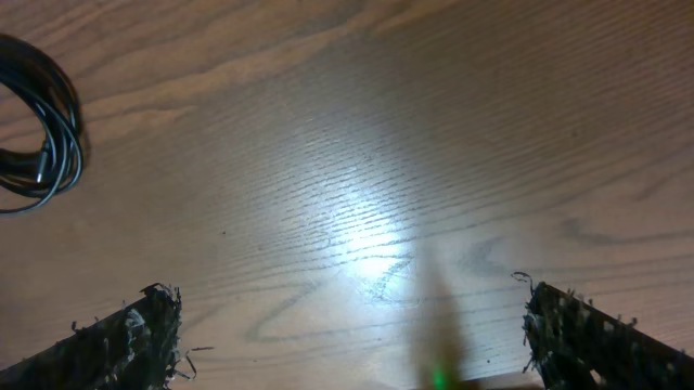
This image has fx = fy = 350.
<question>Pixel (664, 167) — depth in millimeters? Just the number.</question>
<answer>251</answer>
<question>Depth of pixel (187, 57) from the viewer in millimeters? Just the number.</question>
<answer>248</answer>
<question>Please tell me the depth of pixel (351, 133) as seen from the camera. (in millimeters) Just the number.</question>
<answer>261</answer>
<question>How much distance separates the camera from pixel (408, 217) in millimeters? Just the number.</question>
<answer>286</answer>
